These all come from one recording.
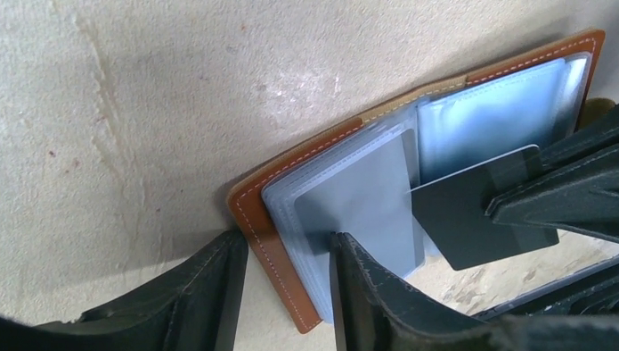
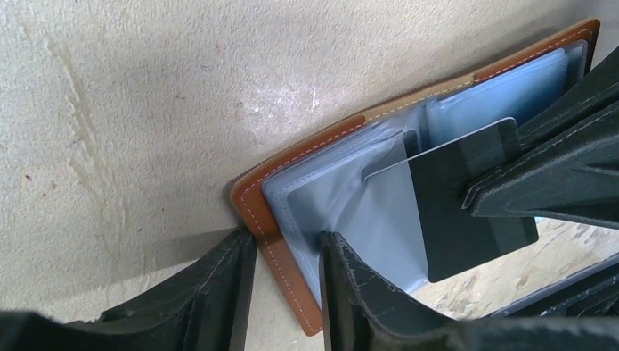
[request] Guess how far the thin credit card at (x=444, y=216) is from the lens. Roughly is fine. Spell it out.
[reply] sixteen centimetres
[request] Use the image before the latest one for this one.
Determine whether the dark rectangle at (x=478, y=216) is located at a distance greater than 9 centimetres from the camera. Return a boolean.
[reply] true
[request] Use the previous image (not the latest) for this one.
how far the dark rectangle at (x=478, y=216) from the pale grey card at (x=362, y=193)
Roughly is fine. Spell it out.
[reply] six centimetres
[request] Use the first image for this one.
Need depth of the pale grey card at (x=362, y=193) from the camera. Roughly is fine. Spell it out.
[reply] fifteen centimetres
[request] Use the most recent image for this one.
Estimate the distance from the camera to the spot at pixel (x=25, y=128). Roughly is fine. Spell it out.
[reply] ten centimetres
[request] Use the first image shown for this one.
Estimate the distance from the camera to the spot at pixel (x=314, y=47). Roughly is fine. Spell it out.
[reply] twelve centimetres
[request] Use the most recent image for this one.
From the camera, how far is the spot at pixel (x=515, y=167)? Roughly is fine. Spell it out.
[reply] fourteen centimetres
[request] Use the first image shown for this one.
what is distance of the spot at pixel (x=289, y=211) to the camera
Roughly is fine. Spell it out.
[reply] fourteen centimetres
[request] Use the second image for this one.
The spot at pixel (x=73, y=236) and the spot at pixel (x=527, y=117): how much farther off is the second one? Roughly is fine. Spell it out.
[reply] four centimetres
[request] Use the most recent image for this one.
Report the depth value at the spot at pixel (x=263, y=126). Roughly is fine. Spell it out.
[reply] thirteen centimetres
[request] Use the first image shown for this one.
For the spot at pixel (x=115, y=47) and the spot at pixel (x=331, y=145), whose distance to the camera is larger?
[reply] the spot at pixel (x=331, y=145)
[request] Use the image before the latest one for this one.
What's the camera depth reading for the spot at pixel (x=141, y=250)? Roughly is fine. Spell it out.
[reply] fourteen centimetres
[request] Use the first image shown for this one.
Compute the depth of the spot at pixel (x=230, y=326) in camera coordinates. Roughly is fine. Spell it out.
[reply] twelve centimetres
